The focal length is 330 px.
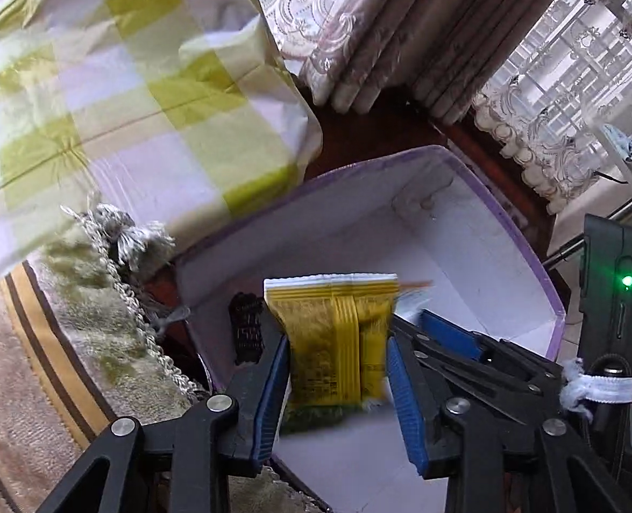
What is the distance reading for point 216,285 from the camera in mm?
256

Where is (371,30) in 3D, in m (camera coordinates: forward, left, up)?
(0.835, -0.160, 0.689)

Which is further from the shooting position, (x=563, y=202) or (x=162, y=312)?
(x=563, y=202)

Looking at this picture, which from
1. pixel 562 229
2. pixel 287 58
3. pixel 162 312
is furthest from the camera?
pixel 562 229

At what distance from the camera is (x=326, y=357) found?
109mm

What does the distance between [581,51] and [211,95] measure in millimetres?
1713

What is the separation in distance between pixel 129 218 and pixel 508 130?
68.22 inches

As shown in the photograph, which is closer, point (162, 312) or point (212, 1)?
point (162, 312)

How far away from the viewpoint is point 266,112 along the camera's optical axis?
8.15 inches

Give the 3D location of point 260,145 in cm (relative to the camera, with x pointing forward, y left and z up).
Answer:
(19.6, 3.5, 6.8)

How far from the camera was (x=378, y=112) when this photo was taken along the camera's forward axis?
141.9 centimetres

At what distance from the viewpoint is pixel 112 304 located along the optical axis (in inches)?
4.15

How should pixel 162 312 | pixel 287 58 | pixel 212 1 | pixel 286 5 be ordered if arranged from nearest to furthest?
pixel 162 312, pixel 212 1, pixel 286 5, pixel 287 58

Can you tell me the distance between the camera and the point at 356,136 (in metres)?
1.27

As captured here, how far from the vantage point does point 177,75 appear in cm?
19.7

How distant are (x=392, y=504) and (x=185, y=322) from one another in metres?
0.25

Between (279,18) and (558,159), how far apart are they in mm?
1402

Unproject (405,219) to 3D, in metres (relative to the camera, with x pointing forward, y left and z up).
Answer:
(0.413, -0.114, 0.047)

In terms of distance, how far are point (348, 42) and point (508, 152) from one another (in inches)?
41.77

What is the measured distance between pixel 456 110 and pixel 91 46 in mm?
1565

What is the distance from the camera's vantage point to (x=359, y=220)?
1.273 feet

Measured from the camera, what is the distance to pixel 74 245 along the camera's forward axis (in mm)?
110

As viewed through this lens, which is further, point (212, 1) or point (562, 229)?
point (562, 229)
